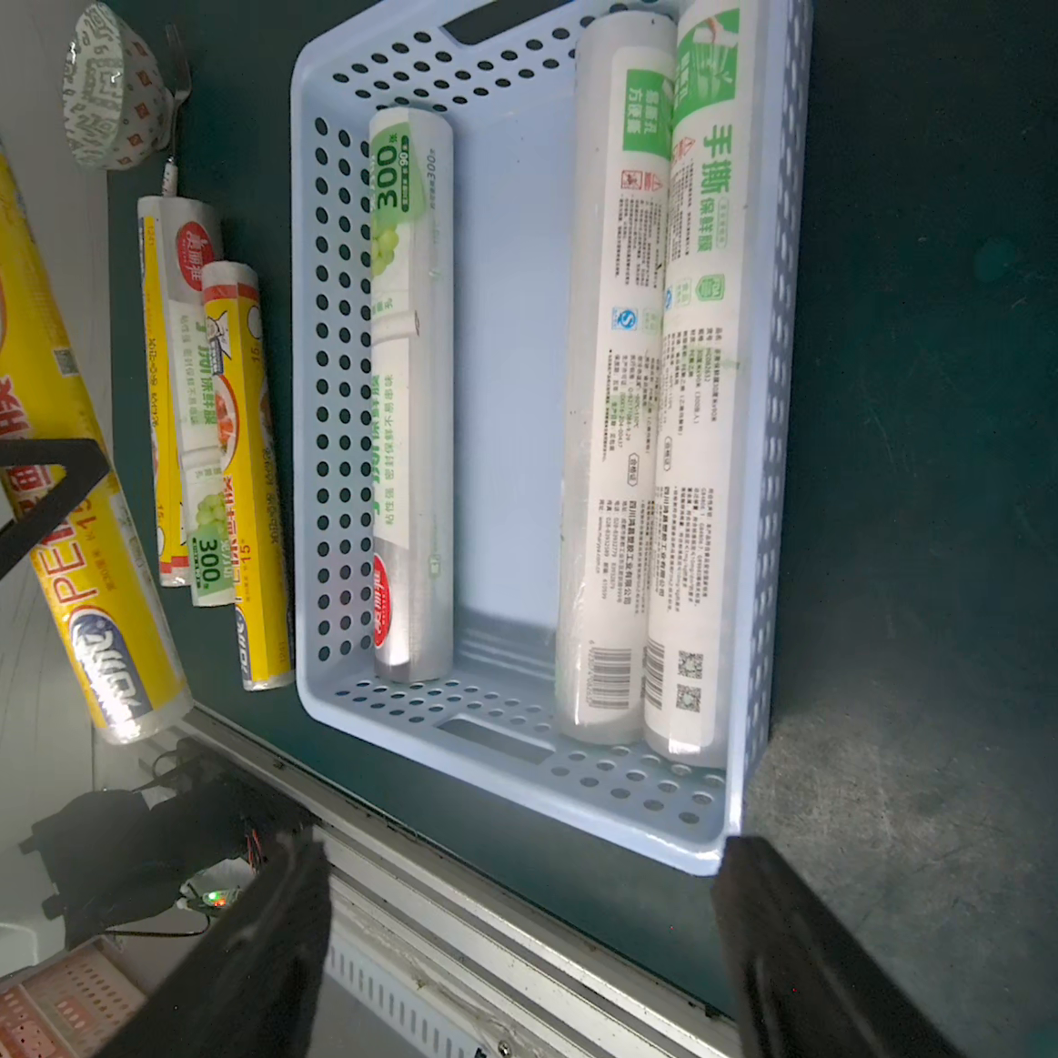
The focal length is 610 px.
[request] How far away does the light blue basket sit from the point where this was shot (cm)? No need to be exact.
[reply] About 33 cm.
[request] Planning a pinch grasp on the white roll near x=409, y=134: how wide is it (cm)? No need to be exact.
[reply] About 5 cm.
